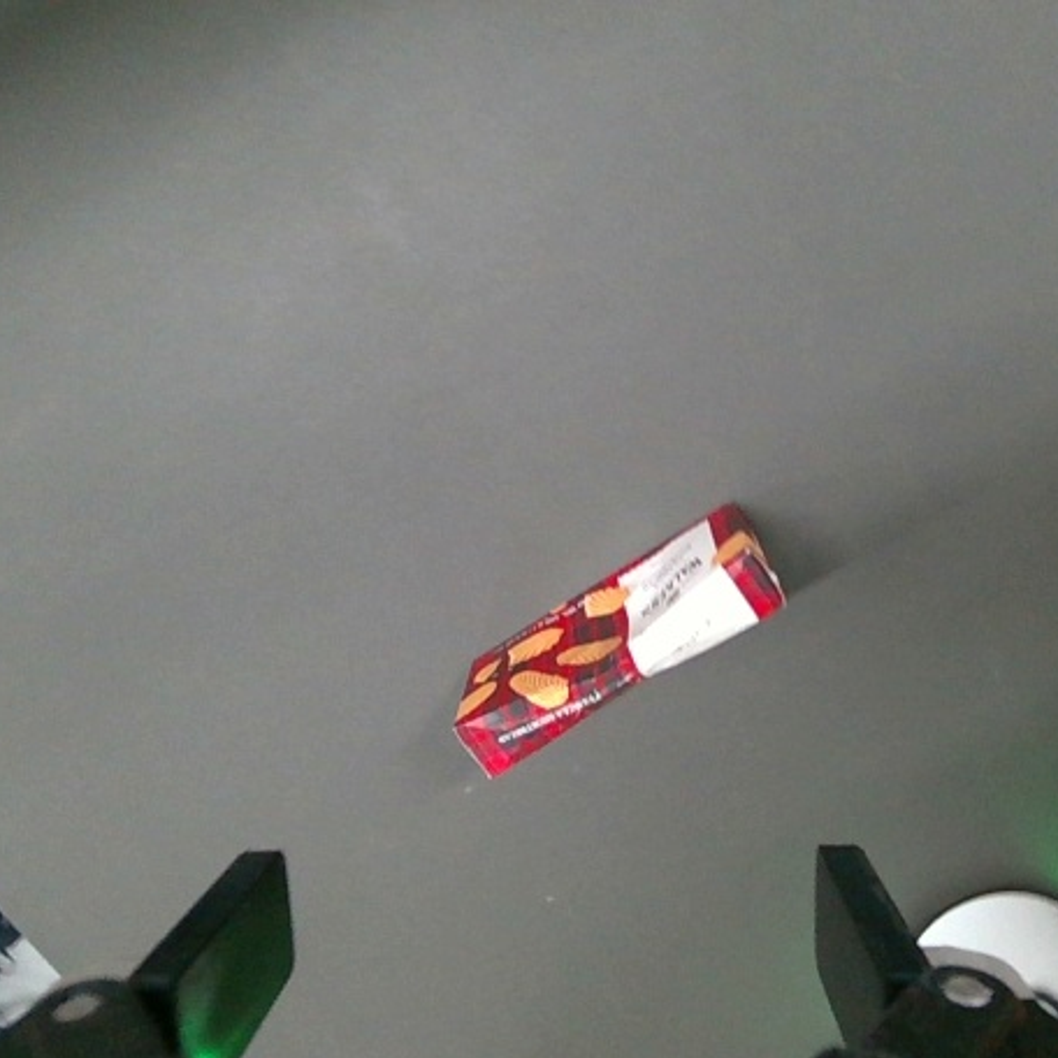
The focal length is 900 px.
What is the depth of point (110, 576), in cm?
62.9
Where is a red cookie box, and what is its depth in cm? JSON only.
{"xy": [616, 641], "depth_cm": 55.2}
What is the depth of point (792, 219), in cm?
54.6
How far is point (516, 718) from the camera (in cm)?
54.6
